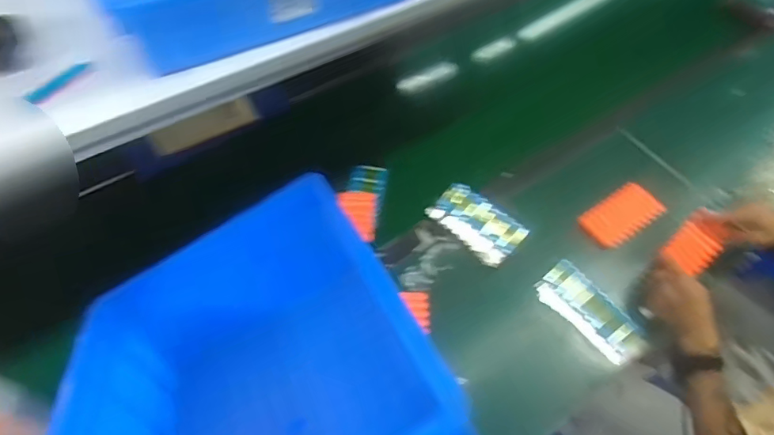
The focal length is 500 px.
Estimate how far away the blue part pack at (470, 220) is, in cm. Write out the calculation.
Opposite edges: (442, 193), (512, 251)
Real size ≈ 16.8 cm
Size in the image = √((512 - 442)² + (251 - 193)²) = 91 px
Depth = focal length · real size / size in the image = 500 · 16.8 / 91 = 92.3 cm
